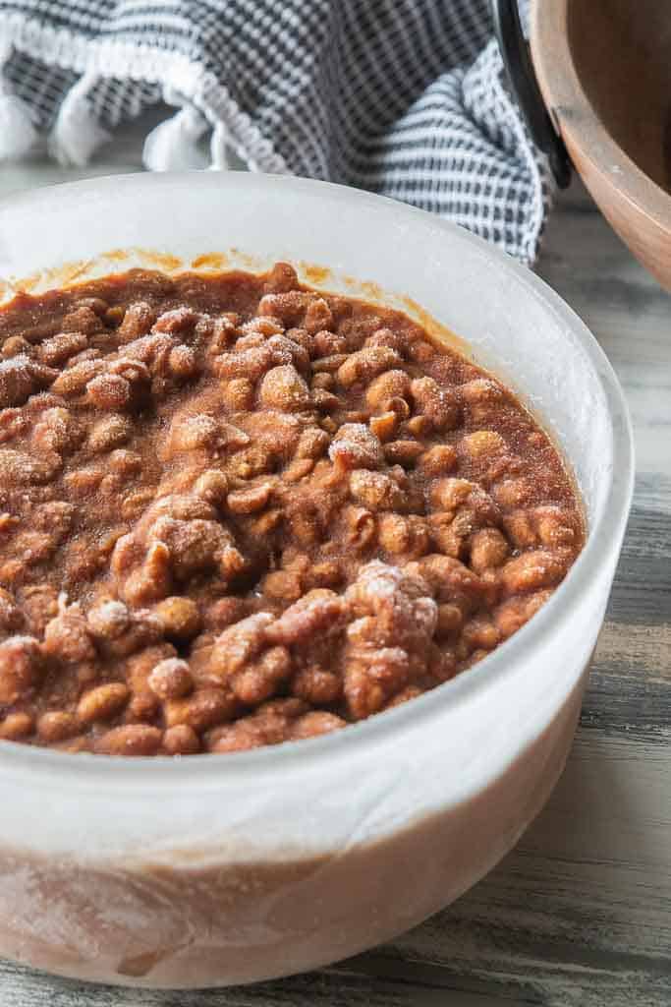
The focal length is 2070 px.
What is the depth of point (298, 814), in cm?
45.1
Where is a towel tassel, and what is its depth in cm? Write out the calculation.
Pixel: (77, 125)
Edges: (71, 164), (85, 74)
Size in the image = √((85 − 71)² + (164 − 74)²) = 91 px
Physical size ≈ 3.2 cm
Depth = focal length × physical size / size in the image = 2070 × 3.2 / 91 = 72.8 cm
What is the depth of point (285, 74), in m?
0.69
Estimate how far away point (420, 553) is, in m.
0.51
